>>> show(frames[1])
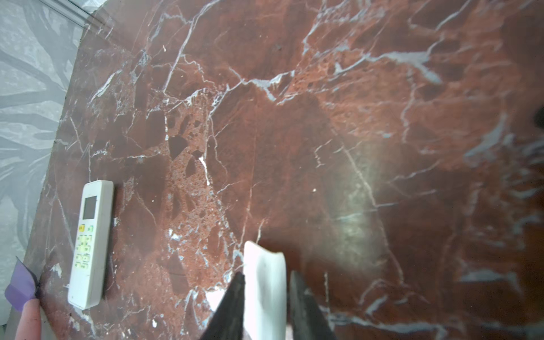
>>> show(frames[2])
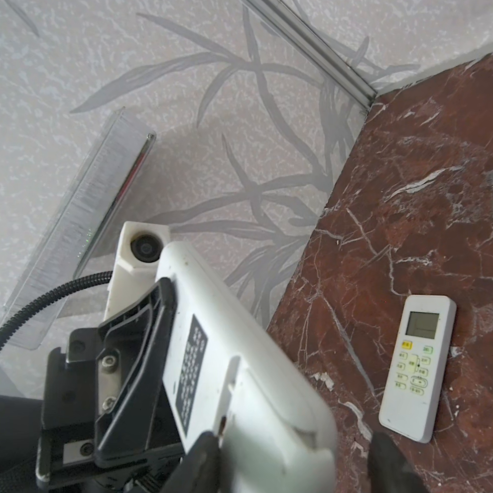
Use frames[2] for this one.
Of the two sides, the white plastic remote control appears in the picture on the right.
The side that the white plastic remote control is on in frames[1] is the left.
